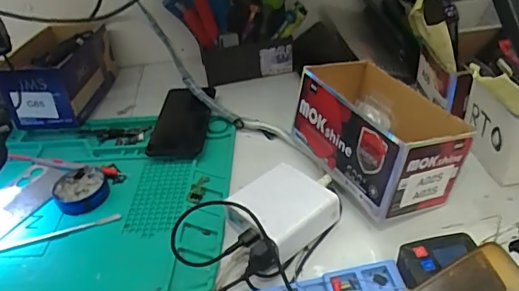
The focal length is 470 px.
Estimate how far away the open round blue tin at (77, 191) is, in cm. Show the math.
Edges: (53, 200), (108, 183)
Real span ≈ 6.9 cm
Span in the image = √((108 - 53)² + (200 - 183)²) = 58 px
Depth = focal length · real span / span in the image = 470 · 6.9 / 58 = 55.9 cm
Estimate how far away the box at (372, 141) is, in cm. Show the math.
Edges: (299, 93), (451, 191)
Real span ≈ 20.4 cm
Span in the image = √((451 - 299)² + (191 - 93)²) = 181 px
Depth = focal length · real span / span in the image = 470 · 20.4 / 181 = 53.0 cm
